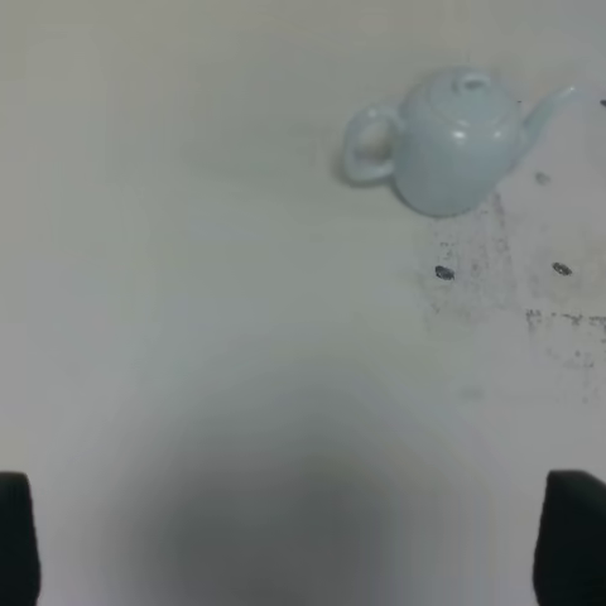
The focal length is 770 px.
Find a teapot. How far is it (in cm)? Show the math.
Position in the image: (461, 133)
Edges: (433, 76), (491, 192)
Size in the image = √((491 − 433)² + (192 − 76)²) = 130 px
Physical size ≈ 7.3 cm
Distance from the camera = focal length × physical size / size in the image = 770 × 7.3 / 130 = 43.2 cm
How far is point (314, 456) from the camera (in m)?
0.367
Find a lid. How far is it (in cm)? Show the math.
Position in the image: (463, 95)
Edges: (428, 97), (509, 97)
Size in the image = 509 − 428 = 81 px
Physical size ≈ 4.4 cm
Distance from the camera = focal length × physical size / size in the image = 770 × 4.4 / 81 = 41.8 cm
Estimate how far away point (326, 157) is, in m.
0.474
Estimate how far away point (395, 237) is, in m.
0.443
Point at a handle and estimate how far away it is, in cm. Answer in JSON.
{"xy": [360, 169], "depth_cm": 45.5}
